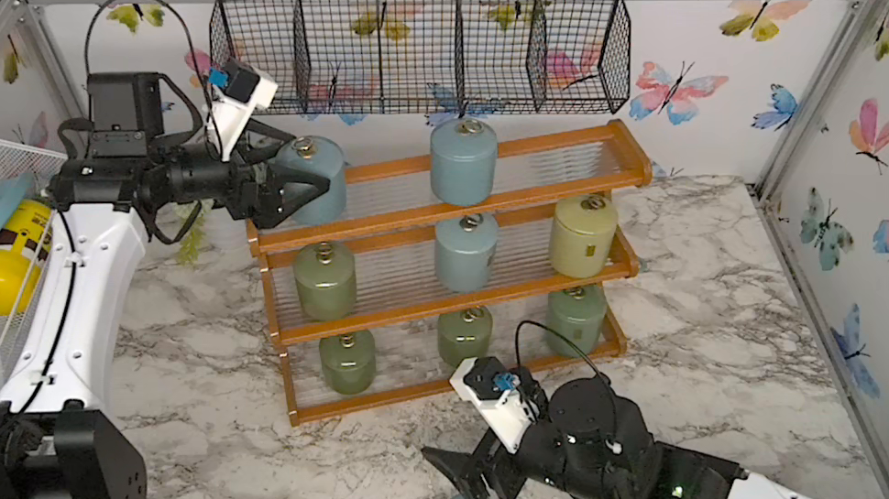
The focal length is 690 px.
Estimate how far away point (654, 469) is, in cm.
60.6
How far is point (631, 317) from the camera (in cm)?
107.1
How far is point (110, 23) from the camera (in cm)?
101.5
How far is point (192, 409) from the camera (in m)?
0.967
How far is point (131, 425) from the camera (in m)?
0.954
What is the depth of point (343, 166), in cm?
75.2
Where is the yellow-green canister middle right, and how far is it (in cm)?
(582, 235), 87.1 cm
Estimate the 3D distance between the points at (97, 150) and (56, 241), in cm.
11.9
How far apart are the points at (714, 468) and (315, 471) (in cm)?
51.8
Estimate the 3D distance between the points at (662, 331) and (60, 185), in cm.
84.7
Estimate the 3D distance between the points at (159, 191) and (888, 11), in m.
0.998
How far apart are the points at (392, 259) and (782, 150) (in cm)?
73.4
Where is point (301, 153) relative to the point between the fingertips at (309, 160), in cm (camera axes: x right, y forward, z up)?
-0.7, -0.5, 0.7
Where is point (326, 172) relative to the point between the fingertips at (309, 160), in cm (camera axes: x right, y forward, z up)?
2.0, -0.8, -1.4
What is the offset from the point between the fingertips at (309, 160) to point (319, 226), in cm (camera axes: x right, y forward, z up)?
0.6, 3.7, -7.0
